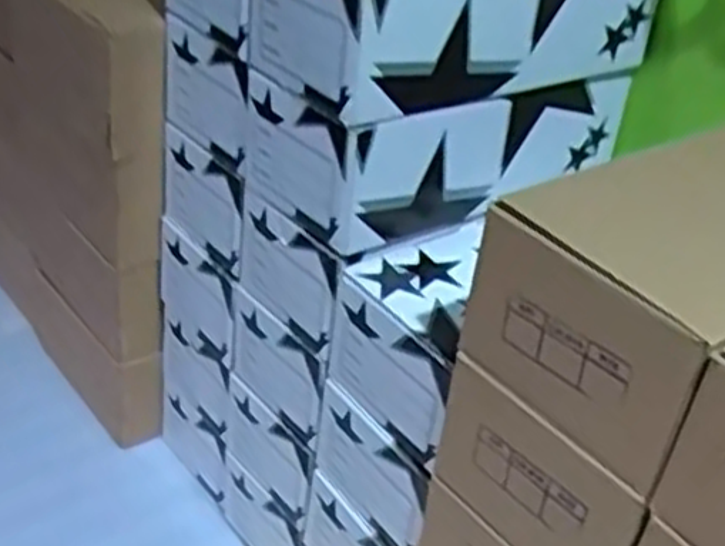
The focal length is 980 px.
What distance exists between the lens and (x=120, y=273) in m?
0.889

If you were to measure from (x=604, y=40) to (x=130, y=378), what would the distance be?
21.75 inches

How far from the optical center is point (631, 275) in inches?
18.55

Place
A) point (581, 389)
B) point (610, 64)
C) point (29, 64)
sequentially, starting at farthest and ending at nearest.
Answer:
point (29, 64)
point (610, 64)
point (581, 389)

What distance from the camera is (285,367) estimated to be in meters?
0.777

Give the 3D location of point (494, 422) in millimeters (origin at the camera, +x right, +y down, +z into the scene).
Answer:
(75, 86, 567)

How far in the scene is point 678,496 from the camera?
47.6 centimetres

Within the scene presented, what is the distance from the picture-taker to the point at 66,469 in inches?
39.81

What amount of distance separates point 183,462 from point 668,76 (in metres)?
0.591

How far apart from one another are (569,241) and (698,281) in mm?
61

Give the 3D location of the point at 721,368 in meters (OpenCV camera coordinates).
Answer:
(0.154, 0.042, 0.438)

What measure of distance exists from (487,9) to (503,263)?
191 millimetres

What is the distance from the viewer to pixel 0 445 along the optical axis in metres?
1.024

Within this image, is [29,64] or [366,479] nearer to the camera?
[366,479]

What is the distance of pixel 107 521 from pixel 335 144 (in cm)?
51.1

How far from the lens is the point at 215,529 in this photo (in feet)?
3.078

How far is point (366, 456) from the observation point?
0.699m

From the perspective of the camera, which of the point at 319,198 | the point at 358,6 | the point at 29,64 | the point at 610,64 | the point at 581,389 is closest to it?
the point at 581,389

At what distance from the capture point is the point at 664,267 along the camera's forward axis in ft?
1.566

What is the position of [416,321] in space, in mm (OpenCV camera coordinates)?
(34, 31, 627)

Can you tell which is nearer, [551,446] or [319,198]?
[551,446]

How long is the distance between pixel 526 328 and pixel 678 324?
92 mm
